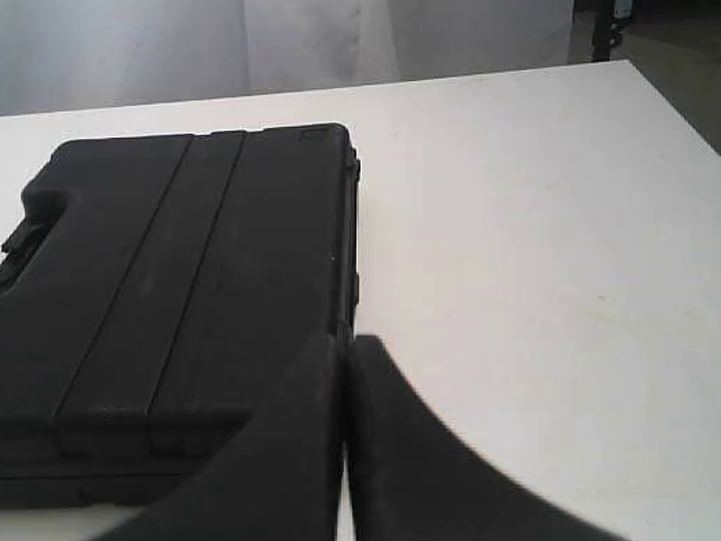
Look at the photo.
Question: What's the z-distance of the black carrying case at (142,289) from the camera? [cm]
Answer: around 34.3 centimetres

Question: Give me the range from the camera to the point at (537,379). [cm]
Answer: around 35.8 centimetres

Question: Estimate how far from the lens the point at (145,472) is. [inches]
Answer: around 11.5 inches

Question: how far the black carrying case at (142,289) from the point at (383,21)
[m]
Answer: around 0.593 metres

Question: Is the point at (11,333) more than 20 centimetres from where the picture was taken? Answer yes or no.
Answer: yes

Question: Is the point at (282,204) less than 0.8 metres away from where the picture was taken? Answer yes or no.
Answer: yes

